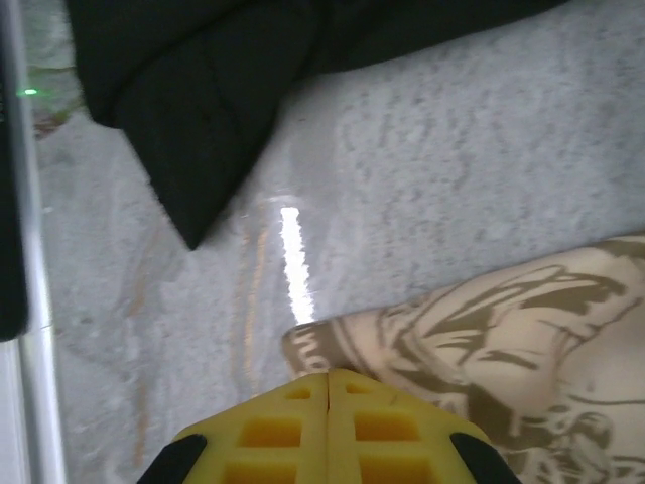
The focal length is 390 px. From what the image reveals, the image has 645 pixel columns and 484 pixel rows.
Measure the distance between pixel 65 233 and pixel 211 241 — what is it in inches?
2.29

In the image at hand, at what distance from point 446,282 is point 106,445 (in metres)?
0.119

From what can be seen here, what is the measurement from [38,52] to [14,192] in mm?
50

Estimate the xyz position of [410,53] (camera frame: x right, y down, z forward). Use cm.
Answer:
(2.2, -4.8, 9.9)

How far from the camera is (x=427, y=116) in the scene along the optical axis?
9.8cm

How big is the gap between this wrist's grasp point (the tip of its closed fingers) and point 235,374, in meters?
0.033

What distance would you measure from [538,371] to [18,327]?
0.535 feet

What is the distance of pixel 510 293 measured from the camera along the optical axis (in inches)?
3.54

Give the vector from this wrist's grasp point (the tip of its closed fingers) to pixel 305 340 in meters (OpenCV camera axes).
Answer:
(-0.006, -0.009, 0.011)

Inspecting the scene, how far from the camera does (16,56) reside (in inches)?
5.59

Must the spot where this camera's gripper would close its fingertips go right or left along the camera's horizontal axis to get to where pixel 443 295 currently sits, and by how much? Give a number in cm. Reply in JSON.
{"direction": "right", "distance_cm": 2.8}

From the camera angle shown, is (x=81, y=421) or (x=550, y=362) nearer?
(x=550, y=362)

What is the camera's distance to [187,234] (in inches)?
4.28

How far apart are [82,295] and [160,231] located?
0.038 metres

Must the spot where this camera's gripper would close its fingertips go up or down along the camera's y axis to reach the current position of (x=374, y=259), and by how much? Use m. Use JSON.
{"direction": "up", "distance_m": 0.031}

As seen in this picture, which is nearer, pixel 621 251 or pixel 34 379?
pixel 621 251

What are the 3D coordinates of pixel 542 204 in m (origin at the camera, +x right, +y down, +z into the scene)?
(0.050, -0.009, 0.090)

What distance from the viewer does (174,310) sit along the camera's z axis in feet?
0.391

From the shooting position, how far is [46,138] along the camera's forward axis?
13.6 centimetres

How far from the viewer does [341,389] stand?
80mm

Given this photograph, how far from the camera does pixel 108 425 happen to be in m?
0.126

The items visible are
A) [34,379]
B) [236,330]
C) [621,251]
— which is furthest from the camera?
[34,379]

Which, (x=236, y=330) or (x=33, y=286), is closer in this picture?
(x=236, y=330)

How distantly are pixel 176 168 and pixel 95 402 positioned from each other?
84 mm

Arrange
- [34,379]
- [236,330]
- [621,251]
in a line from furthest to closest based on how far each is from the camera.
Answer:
1. [34,379]
2. [236,330]
3. [621,251]

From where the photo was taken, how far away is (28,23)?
14.0 centimetres

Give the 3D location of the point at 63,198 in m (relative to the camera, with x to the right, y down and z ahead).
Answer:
(-0.089, -0.015, 0.133)
